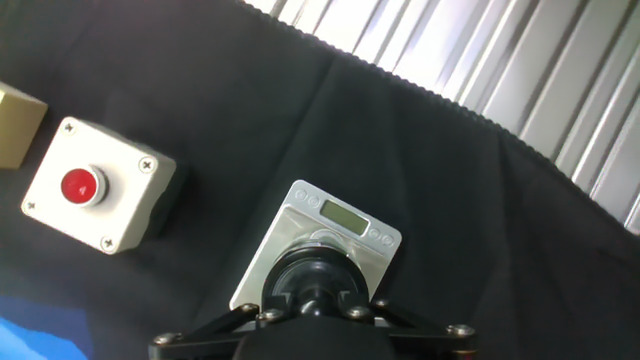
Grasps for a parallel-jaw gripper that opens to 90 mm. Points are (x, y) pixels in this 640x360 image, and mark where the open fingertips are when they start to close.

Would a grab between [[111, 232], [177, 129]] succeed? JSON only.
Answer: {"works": false, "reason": "finger_hits_object"}

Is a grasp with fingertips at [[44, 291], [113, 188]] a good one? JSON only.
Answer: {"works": false, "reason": "finger_hits_object"}

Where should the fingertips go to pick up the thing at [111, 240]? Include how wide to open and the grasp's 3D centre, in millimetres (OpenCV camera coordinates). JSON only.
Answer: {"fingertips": [[74, 241], [140, 137]], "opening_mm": 90, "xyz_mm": [-158, 10, 333]}

